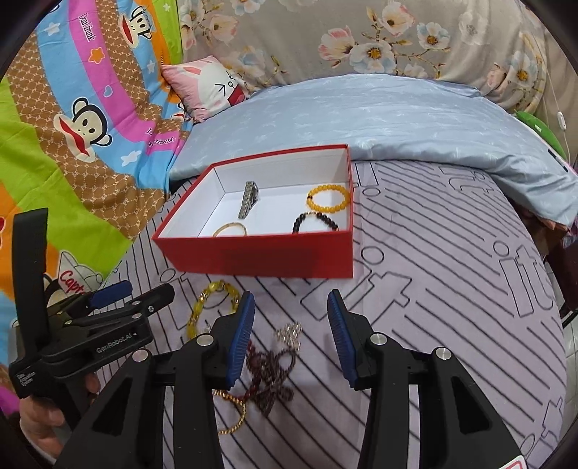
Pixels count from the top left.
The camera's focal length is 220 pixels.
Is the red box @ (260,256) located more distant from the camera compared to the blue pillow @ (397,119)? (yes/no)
No
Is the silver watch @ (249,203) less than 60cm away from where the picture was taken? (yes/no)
Yes
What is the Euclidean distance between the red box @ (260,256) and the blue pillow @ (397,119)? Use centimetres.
Around 46.1cm
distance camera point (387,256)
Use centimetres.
Around 22.5cm
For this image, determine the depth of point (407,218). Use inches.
Around 10.0in
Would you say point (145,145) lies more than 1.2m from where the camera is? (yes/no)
No
